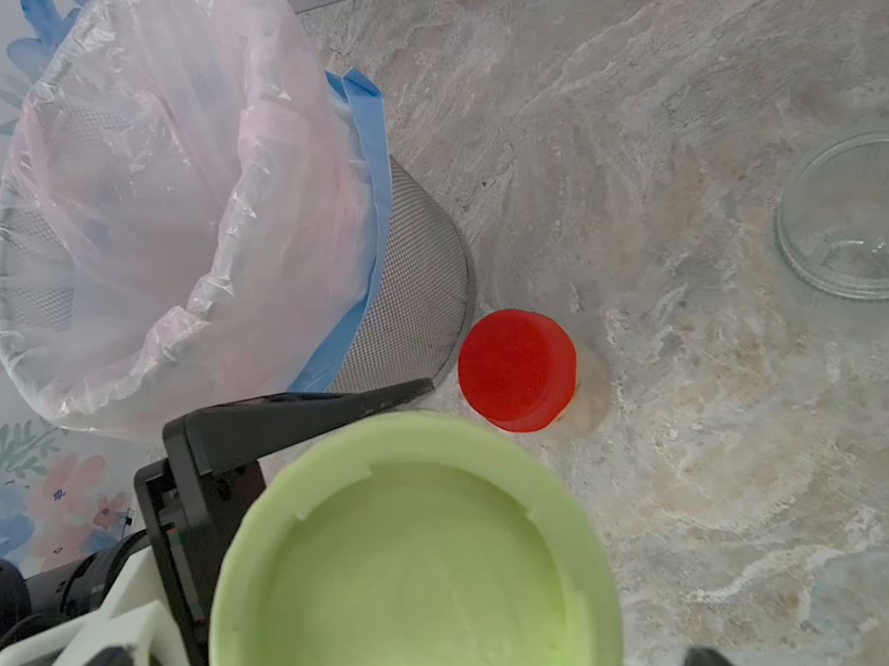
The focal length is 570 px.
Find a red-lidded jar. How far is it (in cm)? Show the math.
Pixel: (516, 368)
Edges: (529, 432), (539, 315)
Size in pixels = sqrt((539 - 529)^2 + (432 - 315)^2) = 117 px
Actual size ≈ 6.7 cm
Depth = focal length * actual size / size in pixels = 570 * 6.7 / 117 = 32.6 cm
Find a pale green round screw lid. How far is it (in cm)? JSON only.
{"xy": [418, 635], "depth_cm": 11.0}
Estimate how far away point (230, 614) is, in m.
0.105
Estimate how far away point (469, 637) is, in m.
0.109
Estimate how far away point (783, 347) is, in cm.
38.6
